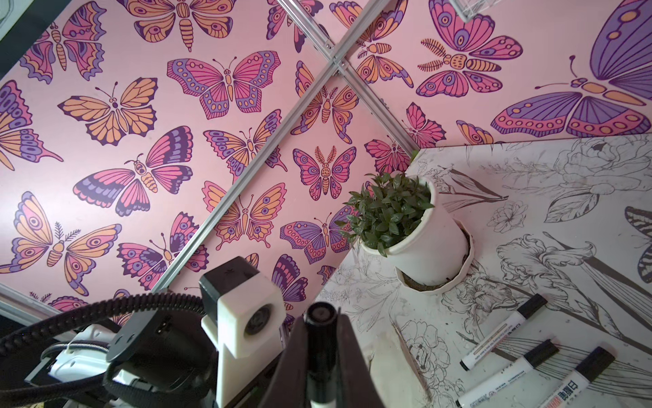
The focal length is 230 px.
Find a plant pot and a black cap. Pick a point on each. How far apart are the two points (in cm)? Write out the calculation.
Plant pot: pixel (429, 255), depth ≈ 38.2 cm
Black cap: pixel (533, 305), depth ≈ 30.2 cm
Offset across the image ≈ 10.8 cm
Depth offset = 38.2 − 30.2 = 8.0 cm
Total distance = √(offset across the image² + depth offset²) = √(10.8² + 8.0²) = 13.4 cm
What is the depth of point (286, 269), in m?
0.76
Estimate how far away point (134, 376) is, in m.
0.17
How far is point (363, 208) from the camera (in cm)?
40.3
